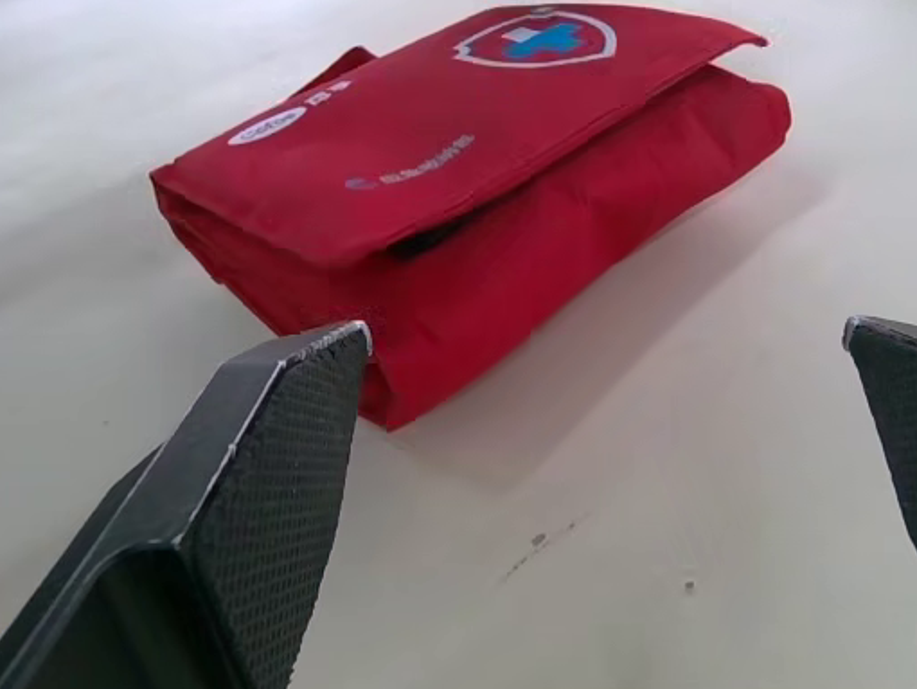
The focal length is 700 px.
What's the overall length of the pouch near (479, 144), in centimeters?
19 cm

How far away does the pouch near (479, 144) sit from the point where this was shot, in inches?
8 in

